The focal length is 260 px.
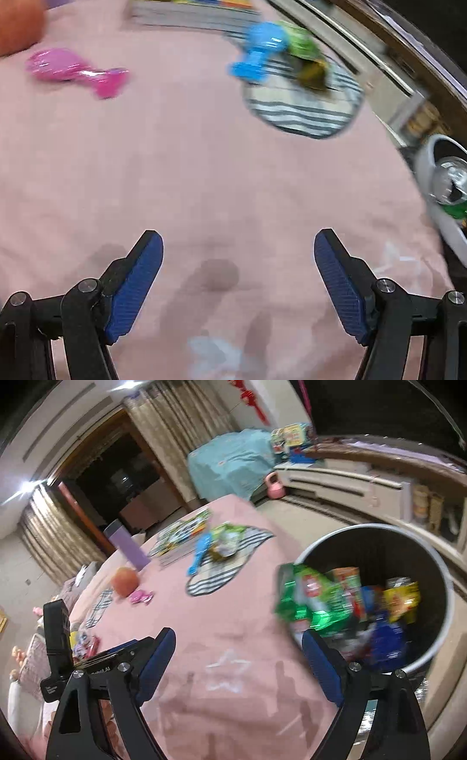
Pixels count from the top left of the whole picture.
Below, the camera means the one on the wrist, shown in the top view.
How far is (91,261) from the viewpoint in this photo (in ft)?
0.427

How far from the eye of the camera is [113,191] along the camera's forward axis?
15.5 cm

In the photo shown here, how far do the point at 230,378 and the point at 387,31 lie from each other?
1198 mm

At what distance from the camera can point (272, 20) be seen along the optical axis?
34.6 cm

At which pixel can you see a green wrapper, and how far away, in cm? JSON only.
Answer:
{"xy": [299, 42], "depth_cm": 27.9}

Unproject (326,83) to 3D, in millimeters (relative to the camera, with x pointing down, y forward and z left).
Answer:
(-114, 258, -101)

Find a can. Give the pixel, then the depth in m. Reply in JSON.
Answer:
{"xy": [453, 180], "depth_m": 0.199}

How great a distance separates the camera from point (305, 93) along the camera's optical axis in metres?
0.262

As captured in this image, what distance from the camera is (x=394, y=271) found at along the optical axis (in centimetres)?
18.1

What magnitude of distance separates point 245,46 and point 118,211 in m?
0.240

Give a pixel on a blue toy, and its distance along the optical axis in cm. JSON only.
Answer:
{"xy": [260, 51], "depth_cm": 25.8}

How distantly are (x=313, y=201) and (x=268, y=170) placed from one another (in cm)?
4.1

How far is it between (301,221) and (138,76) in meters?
0.183

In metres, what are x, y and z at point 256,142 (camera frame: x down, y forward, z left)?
(-0.038, 0.209, -0.018)

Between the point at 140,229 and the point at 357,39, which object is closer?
the point at 140,229

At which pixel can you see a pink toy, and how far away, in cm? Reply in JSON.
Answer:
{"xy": [73, 72], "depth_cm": 18.3}

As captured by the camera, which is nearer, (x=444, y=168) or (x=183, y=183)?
(x=183, y=183)

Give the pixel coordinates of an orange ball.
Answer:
[11,19]

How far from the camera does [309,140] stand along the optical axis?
0.746 ft

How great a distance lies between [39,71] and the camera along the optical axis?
0.553 feet

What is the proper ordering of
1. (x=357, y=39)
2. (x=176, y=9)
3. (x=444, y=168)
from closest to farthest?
(x=444, y=168) → (x=176, y=9) → (x=357, y=39)

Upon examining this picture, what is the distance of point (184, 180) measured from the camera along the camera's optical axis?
174mm

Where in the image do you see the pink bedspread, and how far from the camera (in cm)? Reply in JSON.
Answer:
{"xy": [120, 162], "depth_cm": 16.6}
